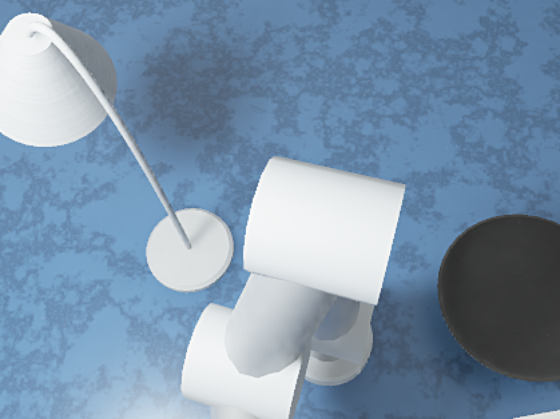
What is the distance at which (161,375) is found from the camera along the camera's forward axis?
2.671 ft

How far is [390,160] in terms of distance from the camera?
0.921m

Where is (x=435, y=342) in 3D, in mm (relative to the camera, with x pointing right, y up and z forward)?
(188, -162, 815)

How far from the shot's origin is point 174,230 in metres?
0.876

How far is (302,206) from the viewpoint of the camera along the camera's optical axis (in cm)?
40.7

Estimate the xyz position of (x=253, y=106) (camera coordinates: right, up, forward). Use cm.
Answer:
(-4.0, 15.4, 97.2)

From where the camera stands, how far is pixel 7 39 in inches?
20.92

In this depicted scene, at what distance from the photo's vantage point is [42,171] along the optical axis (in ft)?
3.104

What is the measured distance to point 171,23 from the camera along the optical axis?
3.435ft

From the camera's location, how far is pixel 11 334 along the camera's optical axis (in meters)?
0.846

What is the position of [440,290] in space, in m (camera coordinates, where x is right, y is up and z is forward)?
(0.187, -0.095, 0.785)

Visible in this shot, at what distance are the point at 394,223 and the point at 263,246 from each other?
8.1cm

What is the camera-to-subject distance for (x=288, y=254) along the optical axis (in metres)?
0.411
